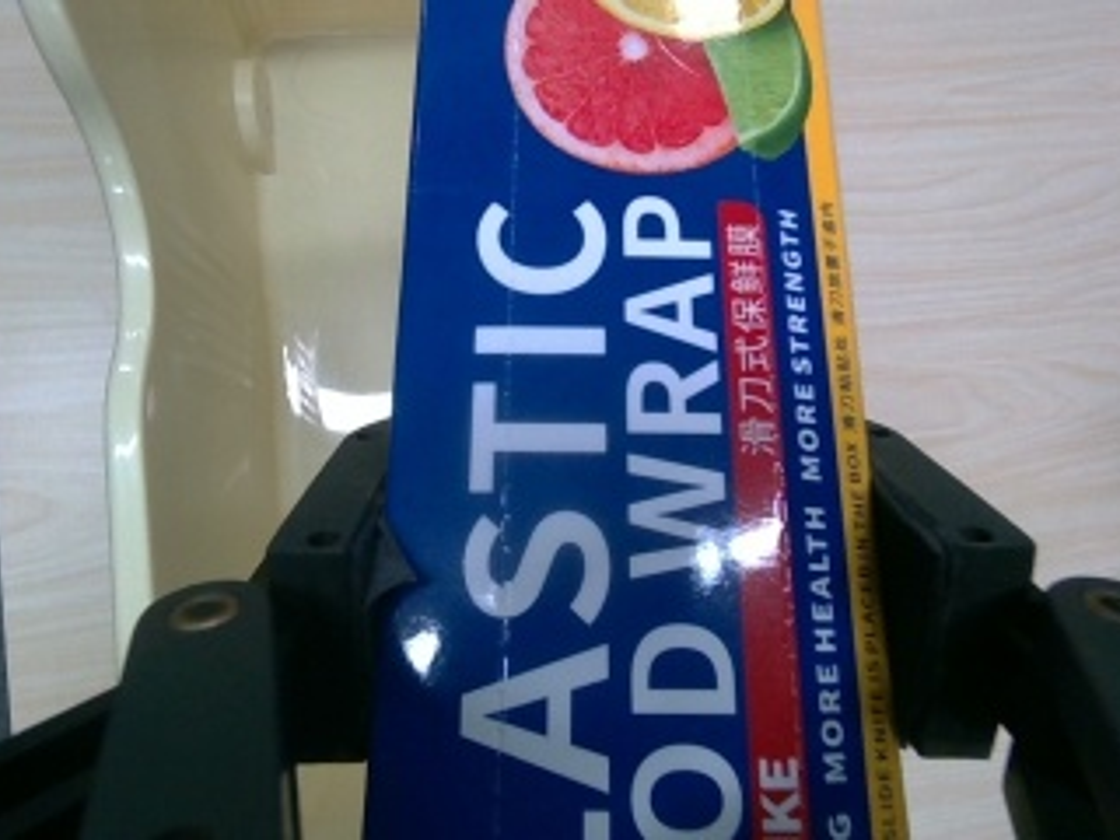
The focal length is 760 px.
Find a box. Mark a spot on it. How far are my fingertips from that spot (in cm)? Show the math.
Where the fingertips would meet: at (607, 470), depth ≈ 11.4 cm
Box: at (631, 691), depth ≈ 7.8 cm
Forward = object depth - fingertip depth = 7.8 - 11.4 = -3.6 cm
Right of the fingertips ≈ 0.0 cm
Down from the fingertips ≈ 2.0 cm
Total distance = sqrt(forward^2 + right^2 + down^2) = sqrt((-3.6)^2 + 0.0^2 + 2.0^2) = 4.1 cm
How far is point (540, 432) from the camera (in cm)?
8.5
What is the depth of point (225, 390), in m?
0.287
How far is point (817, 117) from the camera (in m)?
0.098
